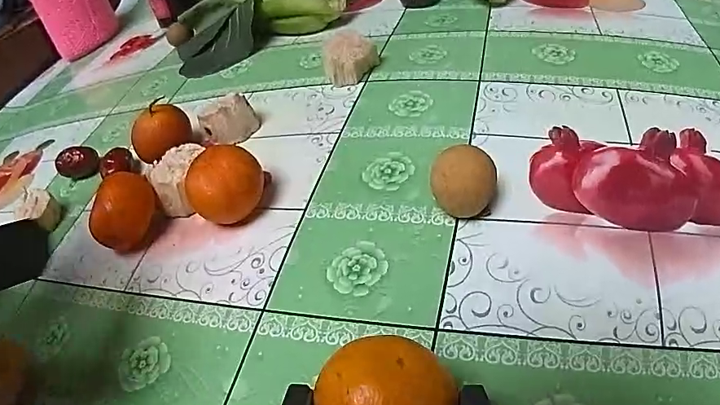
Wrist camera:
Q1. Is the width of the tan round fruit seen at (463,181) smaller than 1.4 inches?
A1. Yes.

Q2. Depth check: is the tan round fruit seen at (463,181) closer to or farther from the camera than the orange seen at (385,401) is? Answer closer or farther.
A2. Farther.

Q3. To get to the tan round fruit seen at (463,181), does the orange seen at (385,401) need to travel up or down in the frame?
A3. Up.

